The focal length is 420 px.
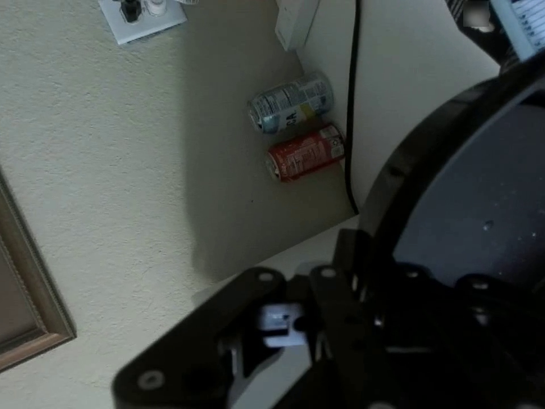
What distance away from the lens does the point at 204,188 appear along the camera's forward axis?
25.07 inches

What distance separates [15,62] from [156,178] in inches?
9.62

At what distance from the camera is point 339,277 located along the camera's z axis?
12.0 cm

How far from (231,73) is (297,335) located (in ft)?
1.94

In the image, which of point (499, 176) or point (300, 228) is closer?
point (499, 176)

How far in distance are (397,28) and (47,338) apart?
0.60m

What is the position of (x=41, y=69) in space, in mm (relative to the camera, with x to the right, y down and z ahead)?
(-323, -188, 586)

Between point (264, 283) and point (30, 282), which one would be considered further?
point (30, 282)

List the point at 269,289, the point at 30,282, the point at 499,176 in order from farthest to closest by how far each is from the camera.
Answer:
the point at 30,282
the point at 499,176
the point at 269,289

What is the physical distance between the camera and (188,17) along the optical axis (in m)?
0.65

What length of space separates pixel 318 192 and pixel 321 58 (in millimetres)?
207

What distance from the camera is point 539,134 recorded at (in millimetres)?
160

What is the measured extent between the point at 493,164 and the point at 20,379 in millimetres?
666

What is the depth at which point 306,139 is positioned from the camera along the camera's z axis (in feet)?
2.07

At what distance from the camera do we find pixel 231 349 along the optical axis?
3.99 inches

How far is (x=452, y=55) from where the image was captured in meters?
0.38

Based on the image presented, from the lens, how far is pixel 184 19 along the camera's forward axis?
636 millimetres

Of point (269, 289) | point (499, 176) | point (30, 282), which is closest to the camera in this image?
point (269, 289)

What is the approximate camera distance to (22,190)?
0.57 metres

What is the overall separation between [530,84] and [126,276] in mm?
590

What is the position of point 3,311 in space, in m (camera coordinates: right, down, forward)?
(-0.367, 0.146, 0.572)

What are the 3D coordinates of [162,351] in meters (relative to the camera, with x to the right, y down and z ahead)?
(-0.024, 0.032, 0.092)

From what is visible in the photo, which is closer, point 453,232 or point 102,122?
point 453,232
